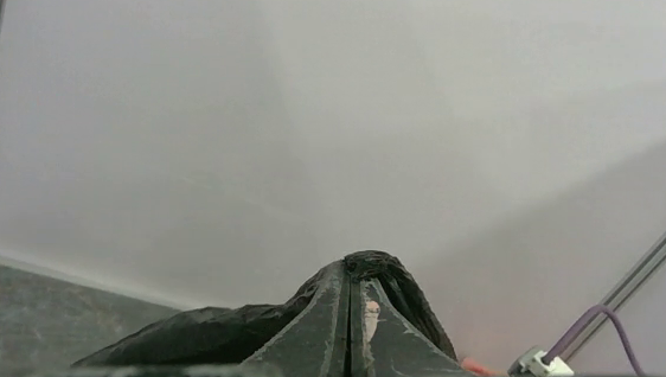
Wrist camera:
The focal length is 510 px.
Query: Work out whether pixel 55,289 or pixel 311,363 is the more distant one.
Result: Pixel 55,289
Query: what's the real distance pixel 337,163 to pixel 449,11
Roughly is fine. Don't use digits.
Result: Eleven inches
Query: Does the gap between the lens and pixel 20,139 exceed 67 inches?
Result: No
Query: For this photo, is pixel 337,163 or pixel 392,374 closer to the camera?
Result: Pixel 392,374
